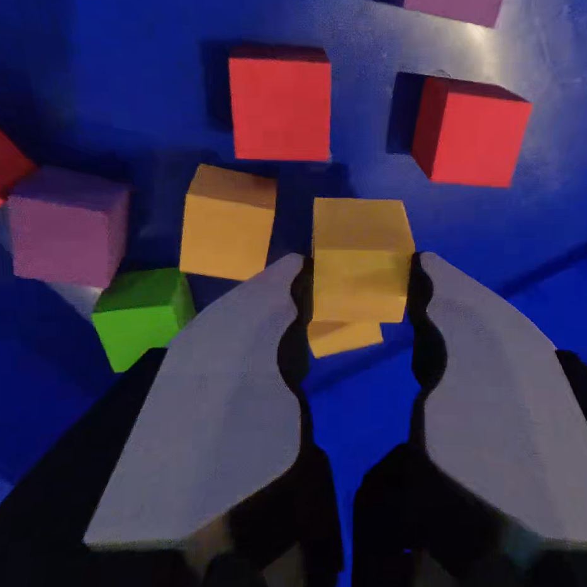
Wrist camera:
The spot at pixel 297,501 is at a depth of 0.072 m.
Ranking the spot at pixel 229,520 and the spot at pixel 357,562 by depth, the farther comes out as the spot at pixel 357,562.
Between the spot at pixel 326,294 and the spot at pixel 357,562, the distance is 0.088 m.
